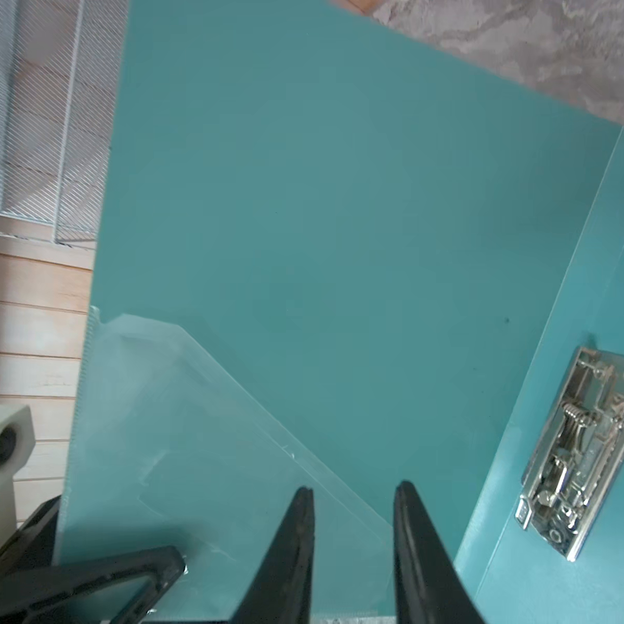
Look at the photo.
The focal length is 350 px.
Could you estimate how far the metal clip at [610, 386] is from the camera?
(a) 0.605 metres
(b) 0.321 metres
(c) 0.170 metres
(c)

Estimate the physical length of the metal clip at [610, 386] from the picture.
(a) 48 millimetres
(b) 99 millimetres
(b)

